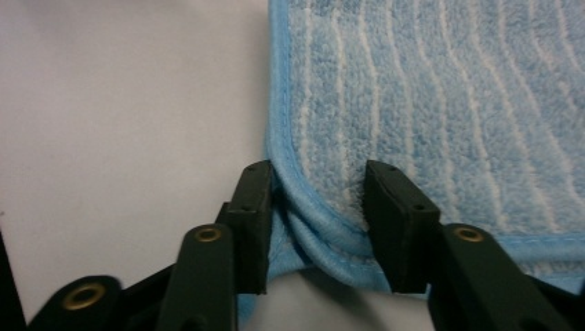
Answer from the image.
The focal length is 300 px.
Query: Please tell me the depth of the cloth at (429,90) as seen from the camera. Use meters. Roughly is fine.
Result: 0.12 m
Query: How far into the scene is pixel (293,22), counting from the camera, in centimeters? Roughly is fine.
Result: 13 cm
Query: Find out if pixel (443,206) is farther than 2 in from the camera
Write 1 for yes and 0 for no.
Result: 1
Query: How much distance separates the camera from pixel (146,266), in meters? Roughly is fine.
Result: 0.10 m
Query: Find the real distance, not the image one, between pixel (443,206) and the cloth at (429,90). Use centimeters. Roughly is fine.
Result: 5 cm
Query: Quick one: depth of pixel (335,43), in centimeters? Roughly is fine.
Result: 13 cm
